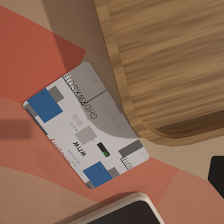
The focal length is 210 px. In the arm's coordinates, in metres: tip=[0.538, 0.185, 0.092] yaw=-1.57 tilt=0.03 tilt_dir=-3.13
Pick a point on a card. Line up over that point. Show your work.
Card: pixel (87, 126)
Where the gripper would land: (95, 125)
Error right in the picture ≈ -0.006 m
Error up in the picture ≈ -0.001 m
Picture right, in the arm's axes = (cos(yaw), sin(yaw)) = (cos(-1.57), sin(-1.57)) = (0.001, -1.000)
Picture up, in the arm's axes = (-sin(yaw), cos(yaw)) = (1.000, 0.001)
Move = error right × picture right + error up × picture up = -0.006 × (0.001, -1.000) + (-0.001) × (1.000, 0.001) = (-0.001, 0.006) m
New position = tip + move = (0.538, 0.185) + (-0.001, 0.006) = (0.537, 0.191) m
Distance to move = √((-0.001)² + 0.006²) = 0.006 m
Lined up before the move (within 0.02 m)? 0.006 < 0.02, so yes
